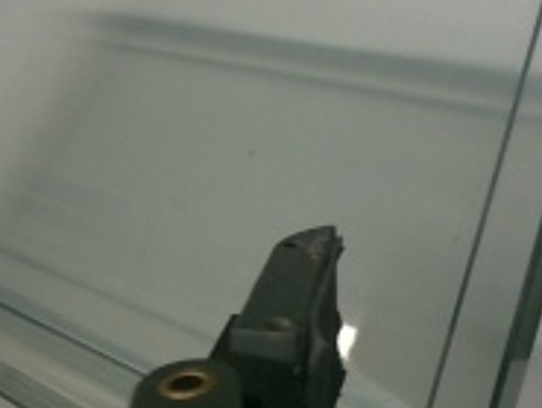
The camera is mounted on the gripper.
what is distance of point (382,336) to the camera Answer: About 5.2 in.
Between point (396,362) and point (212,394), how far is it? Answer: About 2.6 in.
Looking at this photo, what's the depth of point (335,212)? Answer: About 6.2 in.
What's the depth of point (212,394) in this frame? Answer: About 2.7 in.
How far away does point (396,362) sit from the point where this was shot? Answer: About 5.0 in.
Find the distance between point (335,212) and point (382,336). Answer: About 1.5 in.
